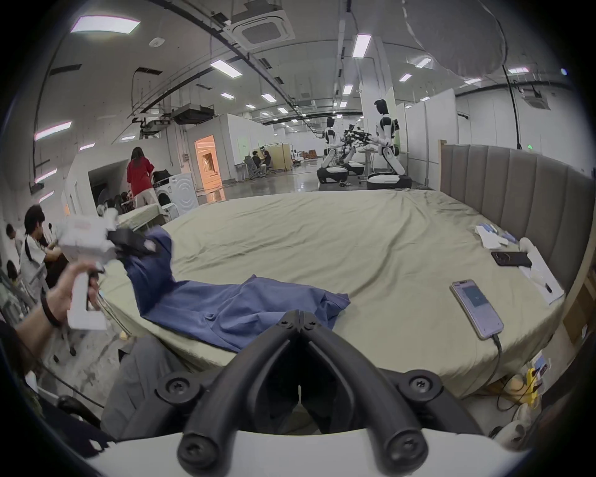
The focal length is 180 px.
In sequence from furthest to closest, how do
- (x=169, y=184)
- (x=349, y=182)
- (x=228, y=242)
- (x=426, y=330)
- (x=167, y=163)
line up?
(x=167, y=163) → (x=349, y=182) → (x=169, y=184) → (x=228, y=242) → (x=426, y=330)

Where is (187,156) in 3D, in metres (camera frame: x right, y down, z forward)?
(-5.058, -3.781, 6.477)

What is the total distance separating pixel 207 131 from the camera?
243.44 inches

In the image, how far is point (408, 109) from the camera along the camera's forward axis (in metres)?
2.72

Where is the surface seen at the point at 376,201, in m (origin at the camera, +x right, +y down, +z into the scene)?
(0.409, -0.194, 0.848)

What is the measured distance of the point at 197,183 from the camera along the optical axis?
23.261 feet

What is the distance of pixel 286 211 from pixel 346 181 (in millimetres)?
3536

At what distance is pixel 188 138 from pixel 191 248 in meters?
8.80

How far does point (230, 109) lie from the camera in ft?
21.92

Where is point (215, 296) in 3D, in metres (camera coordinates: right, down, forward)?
(-0.173, 0.121, 0.336)

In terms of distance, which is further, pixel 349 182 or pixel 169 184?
pixel 349 182

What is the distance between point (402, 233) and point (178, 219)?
52.53 inches

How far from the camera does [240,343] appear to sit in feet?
0.77

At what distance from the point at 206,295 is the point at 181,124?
814.1cm

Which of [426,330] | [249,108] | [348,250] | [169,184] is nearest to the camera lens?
[426,330]

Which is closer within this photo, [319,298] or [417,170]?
[319,298]

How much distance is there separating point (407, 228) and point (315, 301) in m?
0.46

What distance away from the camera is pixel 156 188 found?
2.27 m

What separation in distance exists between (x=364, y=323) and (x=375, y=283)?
0.11 metres

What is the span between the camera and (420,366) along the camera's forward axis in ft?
0.53

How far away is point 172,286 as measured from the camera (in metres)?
0.36

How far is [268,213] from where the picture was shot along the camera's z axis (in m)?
0.85

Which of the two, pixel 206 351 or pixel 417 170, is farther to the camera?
pixel 417 170
